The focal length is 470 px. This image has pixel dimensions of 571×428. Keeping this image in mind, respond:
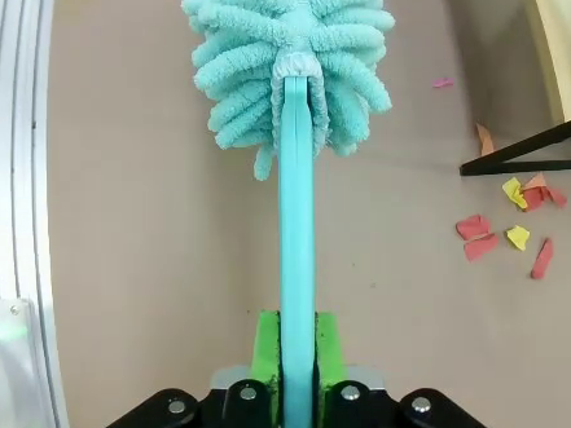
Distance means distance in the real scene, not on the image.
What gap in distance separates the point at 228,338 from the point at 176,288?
6.3 cm

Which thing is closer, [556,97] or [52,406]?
[556,97]

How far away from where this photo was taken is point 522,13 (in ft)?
1.54

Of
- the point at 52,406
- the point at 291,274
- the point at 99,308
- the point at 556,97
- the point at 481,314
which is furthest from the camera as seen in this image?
the point at 52,406

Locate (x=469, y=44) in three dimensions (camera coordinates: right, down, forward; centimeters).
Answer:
(19.9, -18.1, 45.4)

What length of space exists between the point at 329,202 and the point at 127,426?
1.128 ft

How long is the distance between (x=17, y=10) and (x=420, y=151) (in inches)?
21.97

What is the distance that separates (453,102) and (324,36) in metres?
0.37

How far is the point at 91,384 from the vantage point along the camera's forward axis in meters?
0.38

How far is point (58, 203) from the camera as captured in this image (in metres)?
0.39

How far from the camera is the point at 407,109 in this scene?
0.44m

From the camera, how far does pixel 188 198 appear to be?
0.41 m

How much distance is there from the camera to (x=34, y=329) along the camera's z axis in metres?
0.50

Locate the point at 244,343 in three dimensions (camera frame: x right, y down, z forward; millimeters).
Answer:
(-36, 115, 403)

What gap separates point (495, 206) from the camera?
0.44 metres

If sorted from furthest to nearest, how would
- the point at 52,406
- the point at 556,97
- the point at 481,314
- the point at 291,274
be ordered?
the point at 52,406 → the point at 481,314 → the point at 556,97 → the point at 291,274

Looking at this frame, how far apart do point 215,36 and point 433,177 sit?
0.35 meters

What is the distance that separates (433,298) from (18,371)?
0.48 meters

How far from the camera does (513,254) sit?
44.2cm

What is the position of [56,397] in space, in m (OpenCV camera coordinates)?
(-0.283, 0.231, 0.503)

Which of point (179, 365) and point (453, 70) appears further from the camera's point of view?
point (453, 70)

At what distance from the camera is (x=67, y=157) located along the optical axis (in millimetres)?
395
